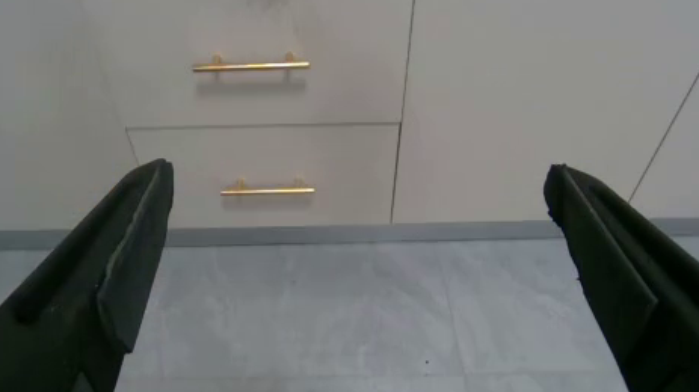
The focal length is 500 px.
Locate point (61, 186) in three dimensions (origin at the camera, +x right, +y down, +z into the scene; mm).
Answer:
(-506, -17, 843)

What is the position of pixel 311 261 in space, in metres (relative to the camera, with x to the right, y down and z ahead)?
(-0.070, 0.121, 0.914)

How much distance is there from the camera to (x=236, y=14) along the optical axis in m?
0.61

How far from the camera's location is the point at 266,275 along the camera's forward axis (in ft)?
2.93

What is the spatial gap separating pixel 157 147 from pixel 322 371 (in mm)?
443

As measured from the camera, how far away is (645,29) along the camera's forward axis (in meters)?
0.67

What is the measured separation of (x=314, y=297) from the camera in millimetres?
863

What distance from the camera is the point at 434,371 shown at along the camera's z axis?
31.16 inches

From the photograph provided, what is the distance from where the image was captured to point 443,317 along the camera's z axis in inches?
33.11

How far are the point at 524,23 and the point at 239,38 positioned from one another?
37.3cm

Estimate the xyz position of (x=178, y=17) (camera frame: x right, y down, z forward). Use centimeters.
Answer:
(-21.5, -22.6, 61.0)

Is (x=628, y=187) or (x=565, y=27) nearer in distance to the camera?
(x=565, y=27)

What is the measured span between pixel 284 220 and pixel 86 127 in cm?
37.4

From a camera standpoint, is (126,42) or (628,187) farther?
(628,187)

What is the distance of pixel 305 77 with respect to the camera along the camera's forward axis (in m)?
0.69

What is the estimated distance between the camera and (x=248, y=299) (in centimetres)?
85.8

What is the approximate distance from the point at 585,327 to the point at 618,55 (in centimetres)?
43.6

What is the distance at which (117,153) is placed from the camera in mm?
784

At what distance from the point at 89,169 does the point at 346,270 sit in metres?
0.48

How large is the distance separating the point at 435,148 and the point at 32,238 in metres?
0.81
